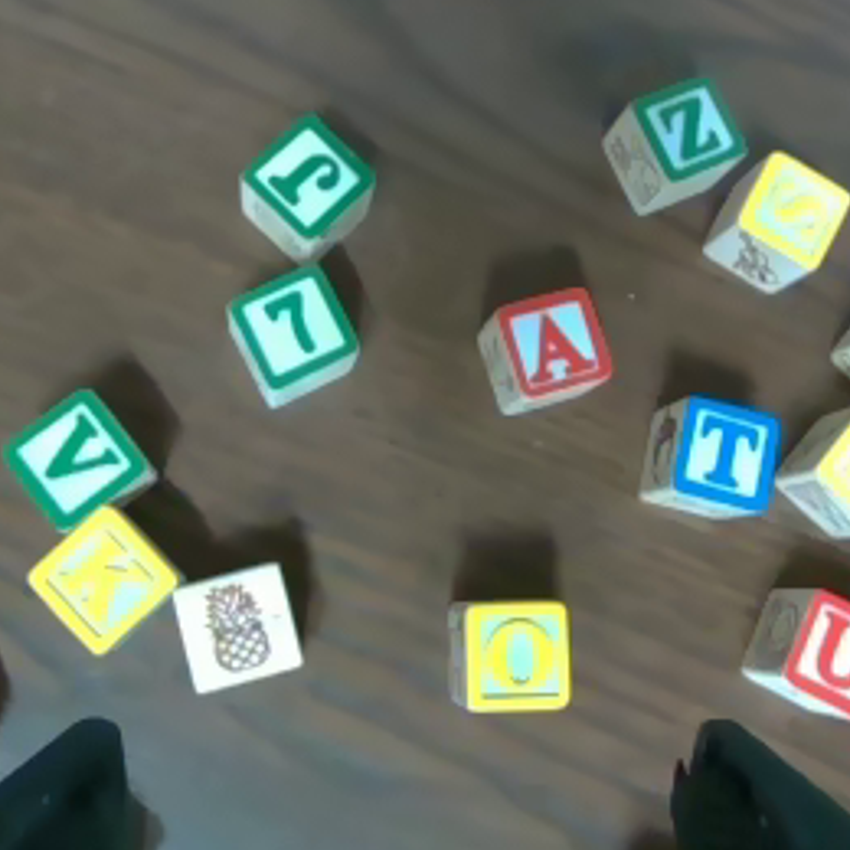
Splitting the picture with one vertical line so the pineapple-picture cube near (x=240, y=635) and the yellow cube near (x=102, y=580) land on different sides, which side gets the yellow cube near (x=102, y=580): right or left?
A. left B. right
A

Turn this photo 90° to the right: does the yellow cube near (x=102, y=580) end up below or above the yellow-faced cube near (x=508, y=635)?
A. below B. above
B

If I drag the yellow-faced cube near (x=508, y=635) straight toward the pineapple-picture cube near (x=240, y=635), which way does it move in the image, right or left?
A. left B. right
A

